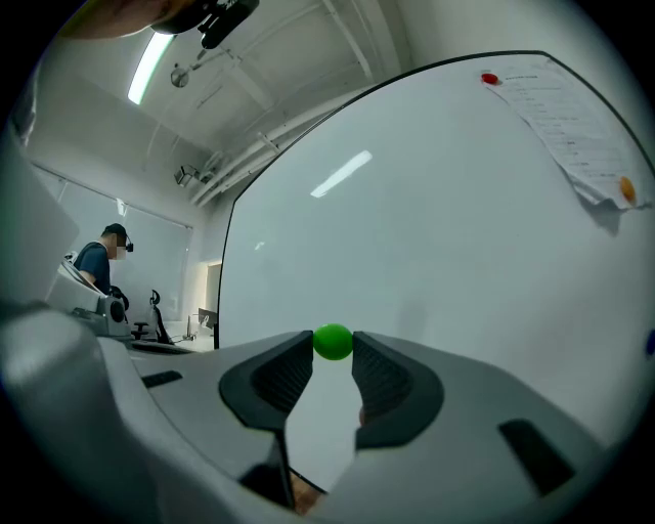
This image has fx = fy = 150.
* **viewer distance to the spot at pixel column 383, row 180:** 19.3 cm
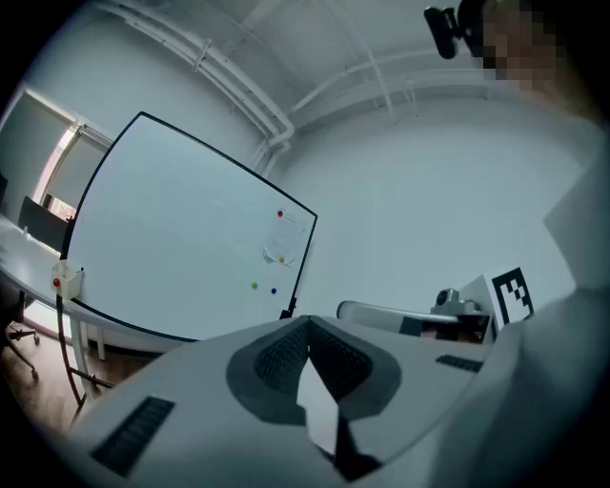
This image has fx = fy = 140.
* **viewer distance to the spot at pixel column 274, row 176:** 183.1 cm
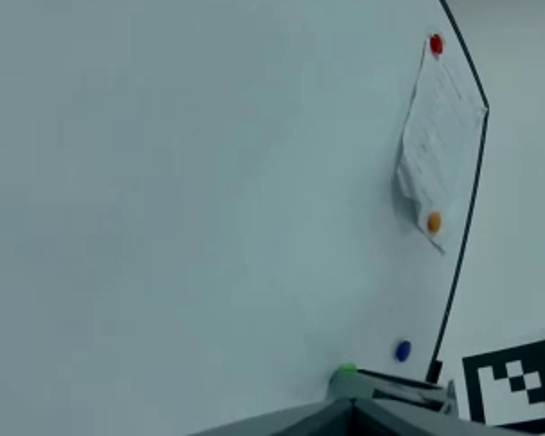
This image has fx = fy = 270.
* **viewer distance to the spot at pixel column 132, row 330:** 14.0 cm
